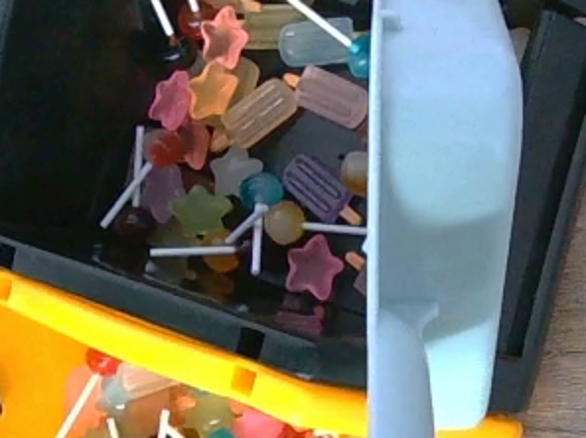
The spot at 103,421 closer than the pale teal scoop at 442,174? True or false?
False
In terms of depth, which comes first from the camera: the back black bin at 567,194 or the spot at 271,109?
The back black bin at 567,194
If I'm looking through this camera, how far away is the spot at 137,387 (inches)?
11.0 in
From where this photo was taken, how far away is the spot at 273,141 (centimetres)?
28.3 cm
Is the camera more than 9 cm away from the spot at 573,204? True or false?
True
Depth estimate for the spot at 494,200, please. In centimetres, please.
13.3 cm
